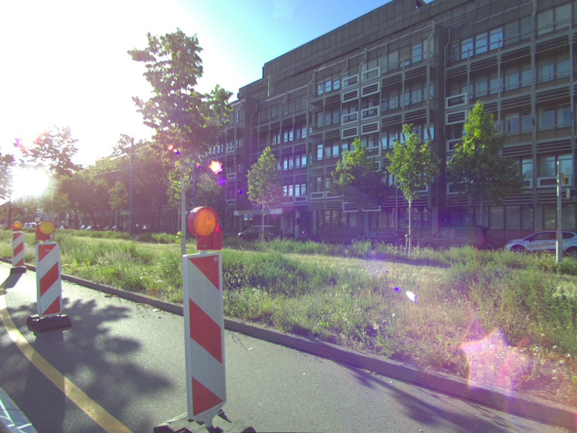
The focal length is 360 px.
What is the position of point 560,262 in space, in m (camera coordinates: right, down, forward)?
(8.68, 1.43, 11.69)

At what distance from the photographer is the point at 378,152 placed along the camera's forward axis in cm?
3870

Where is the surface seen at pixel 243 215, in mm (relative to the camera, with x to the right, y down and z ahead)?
(-6282, -137, 49878)

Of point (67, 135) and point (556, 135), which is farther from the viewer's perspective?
point (556, 135)

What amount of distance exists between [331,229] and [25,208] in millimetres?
63648

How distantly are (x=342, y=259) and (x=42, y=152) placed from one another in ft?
41.9

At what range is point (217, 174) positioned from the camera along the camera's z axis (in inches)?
2296

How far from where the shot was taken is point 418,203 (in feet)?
116

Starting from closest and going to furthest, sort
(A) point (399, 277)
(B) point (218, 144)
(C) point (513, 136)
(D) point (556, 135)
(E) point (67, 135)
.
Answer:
(B) point (218, 144) < (A) point (399, 277) < (E) point (67, 135) < (D) point (556, 135) < (C) point (513, 136)

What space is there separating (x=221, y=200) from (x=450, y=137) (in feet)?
95.3

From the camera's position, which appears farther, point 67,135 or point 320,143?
point 320,143

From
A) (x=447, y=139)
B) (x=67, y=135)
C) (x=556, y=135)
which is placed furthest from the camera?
(x=447, y=139)

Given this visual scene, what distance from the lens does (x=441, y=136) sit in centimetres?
3442

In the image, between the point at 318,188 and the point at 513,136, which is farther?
the point at 318,188

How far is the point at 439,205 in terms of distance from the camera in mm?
34008

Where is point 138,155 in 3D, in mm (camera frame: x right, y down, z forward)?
(-25398, -10000, 60349)

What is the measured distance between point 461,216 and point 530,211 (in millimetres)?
5524

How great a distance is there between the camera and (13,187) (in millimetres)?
21789

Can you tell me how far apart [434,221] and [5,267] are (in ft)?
105

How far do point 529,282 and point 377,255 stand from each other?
1004cm

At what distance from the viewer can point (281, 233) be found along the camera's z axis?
27.4 meters

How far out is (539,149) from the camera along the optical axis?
1205 inches

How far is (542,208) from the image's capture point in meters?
30.4
